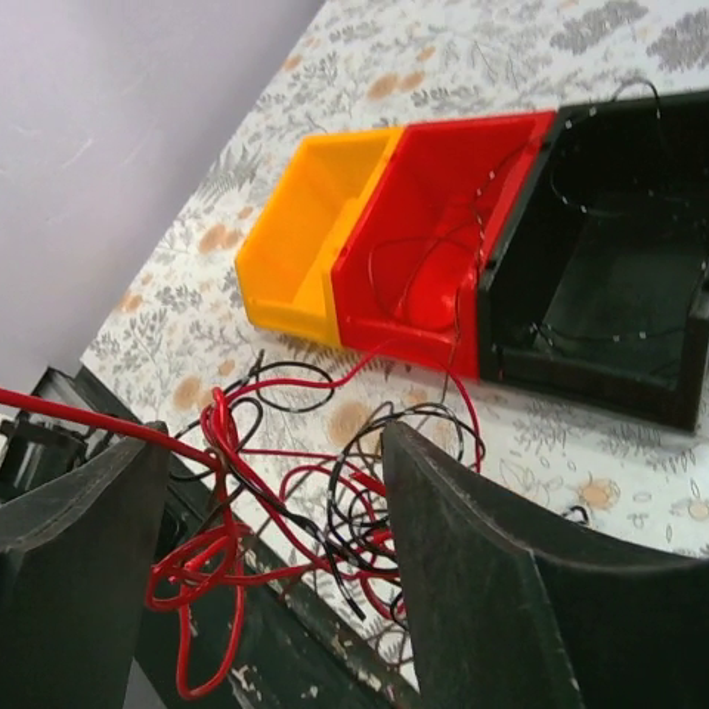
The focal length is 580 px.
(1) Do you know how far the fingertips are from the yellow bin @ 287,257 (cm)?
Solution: 41.8 centimetres
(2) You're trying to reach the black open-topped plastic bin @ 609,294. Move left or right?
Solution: right
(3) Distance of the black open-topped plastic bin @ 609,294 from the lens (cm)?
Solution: 37.0 centimetres
